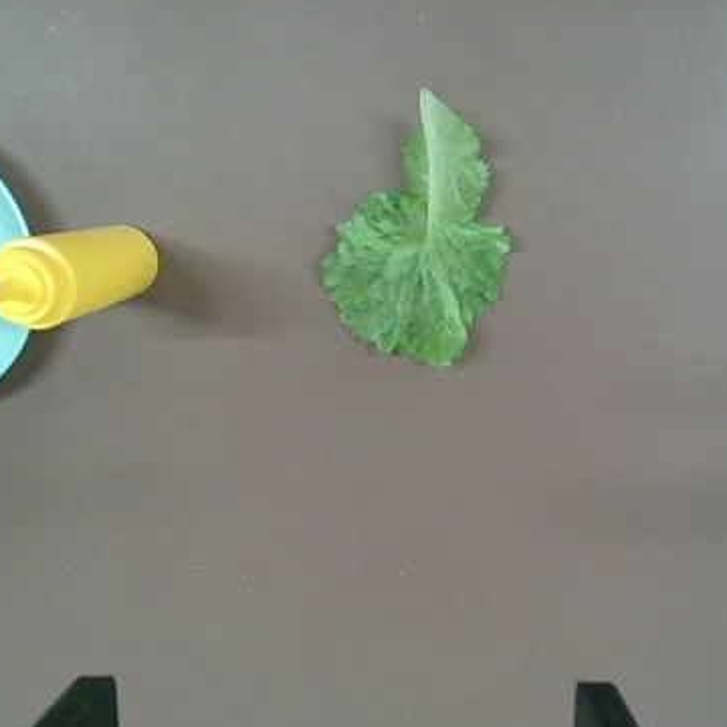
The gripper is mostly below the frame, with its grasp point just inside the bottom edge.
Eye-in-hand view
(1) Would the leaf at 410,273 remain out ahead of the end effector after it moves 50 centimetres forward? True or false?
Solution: False
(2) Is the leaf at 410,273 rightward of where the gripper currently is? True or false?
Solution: True
